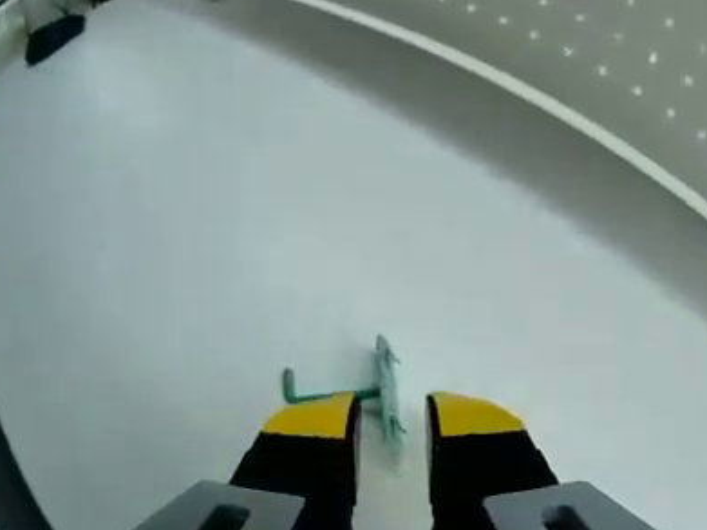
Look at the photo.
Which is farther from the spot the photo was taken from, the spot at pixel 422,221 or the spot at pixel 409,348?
The spot at pixel 422,221.
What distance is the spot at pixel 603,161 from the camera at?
0.202 meters.
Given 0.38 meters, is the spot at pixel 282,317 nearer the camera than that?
Yes.
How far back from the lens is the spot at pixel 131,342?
0.151 meters.
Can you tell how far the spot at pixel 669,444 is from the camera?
0.116 meters.
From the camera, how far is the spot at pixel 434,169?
0.199 meters.
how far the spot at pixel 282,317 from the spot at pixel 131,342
0.073 meters.
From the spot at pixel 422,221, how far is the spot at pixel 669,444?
0.166 meters.
